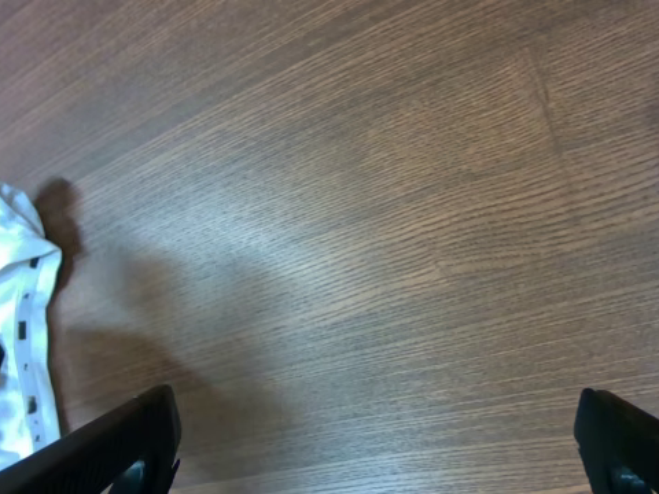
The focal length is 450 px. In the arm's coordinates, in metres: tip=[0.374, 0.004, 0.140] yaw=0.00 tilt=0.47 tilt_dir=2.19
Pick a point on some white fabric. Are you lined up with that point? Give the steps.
White fabric: at (4, 258)
Spot straight below the gripper: (466, 296)
Error right in the picture ≈ -0.332 m
Error up in the picture ≈ 0.011 m
Picture right, in the arm's axes = (cos(yaw), sin(yaw)) = (cos(0.00), sin(0.00)) = (1.000, 0.000)
Picture up, in the arm's axes = (-sin(yaw), cos(yaw)) = (0.000, 1.000)
Move = error right × picture right + error up × picture up = -0.332 × (1.000, 0.000) + 0.011 × (0.000, 1.000) = (-0.332, 0.011) m
Goal = tip + move = (0.374, 0.004) + (-0.332, 0.011) = (0.042, 0.015) m
Distance to move = √((-0.332)² + 0.011²) = 0.332 m
Lined up (within 0.02 m)? 0.332 ≥ 0.02, so no
